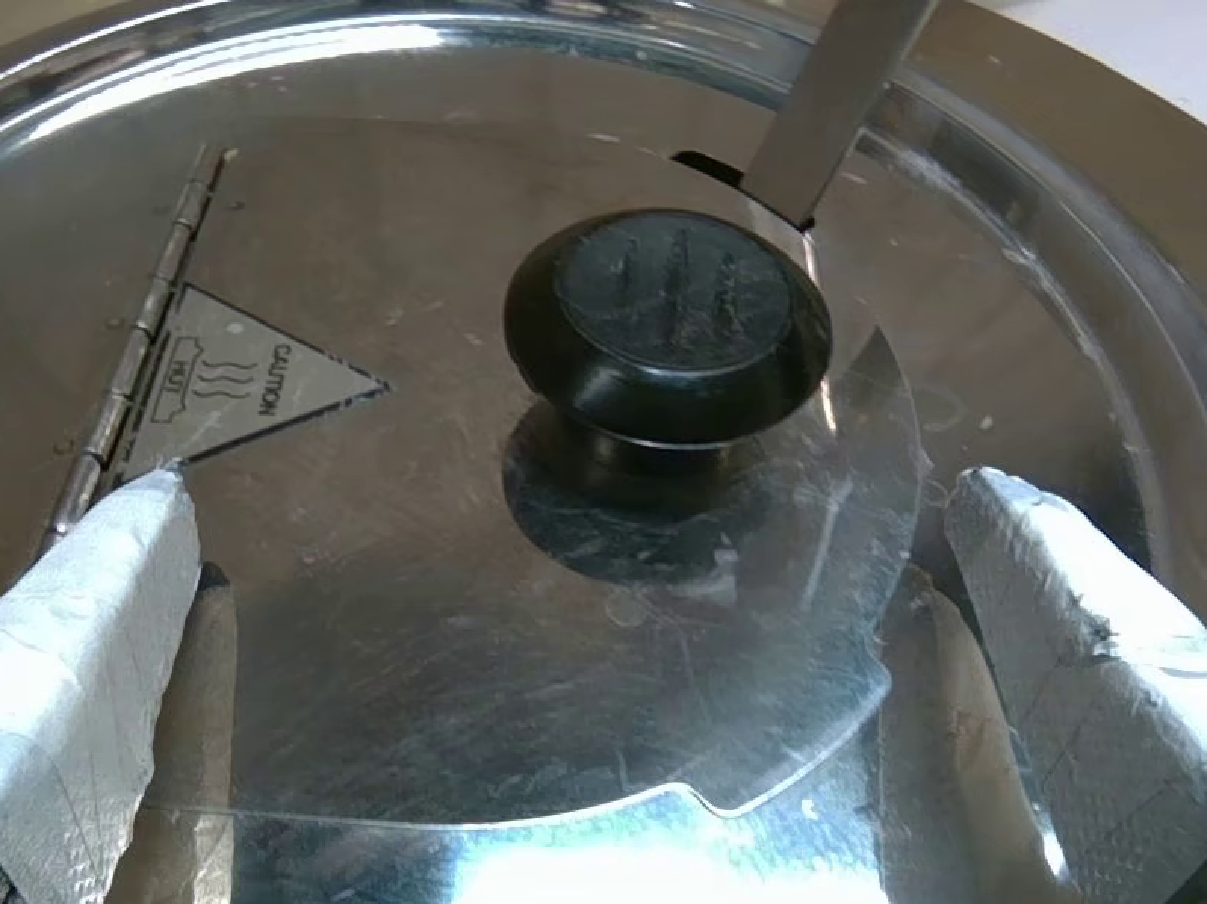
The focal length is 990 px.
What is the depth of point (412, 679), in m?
0.125
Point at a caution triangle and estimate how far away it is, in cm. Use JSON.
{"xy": [245, 384], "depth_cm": 15.3}
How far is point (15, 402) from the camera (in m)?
0.153
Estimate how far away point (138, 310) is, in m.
0.163
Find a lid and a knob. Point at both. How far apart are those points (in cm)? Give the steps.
Lid: at (457, 667), depth ≈ 12.6 cm
Knob: at (669, 324), depth ≈ 12.7 cm
Offset across the image ≈ 5.2 cm
Depth offset = 12.7 − 12.6 = 0.1 cm
Distance = √(offset across the image² + depth offset²) = √(5.2² + 0.1²) = 5.2 cm
